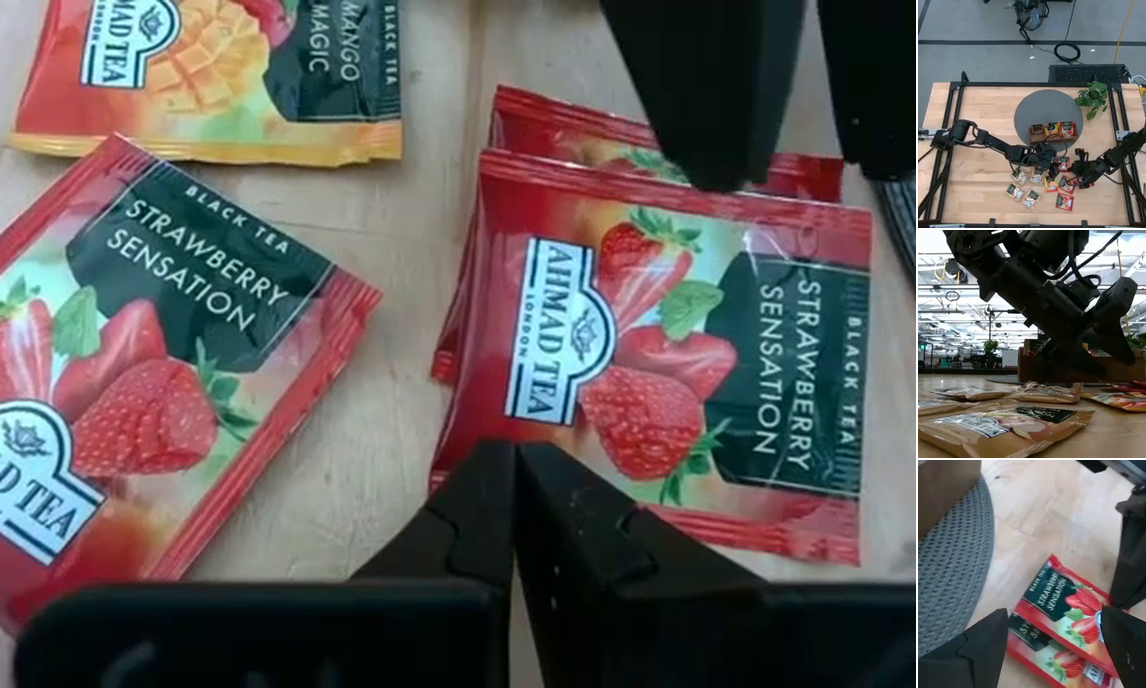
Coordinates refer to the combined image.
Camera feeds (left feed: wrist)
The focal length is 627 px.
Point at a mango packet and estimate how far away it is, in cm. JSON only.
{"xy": [208, 77], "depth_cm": 12.3}
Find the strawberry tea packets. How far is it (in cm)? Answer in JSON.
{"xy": [657, 344], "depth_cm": 11.1}
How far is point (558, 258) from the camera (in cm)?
11.5
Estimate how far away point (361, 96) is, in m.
0.127
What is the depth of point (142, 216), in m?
0.106
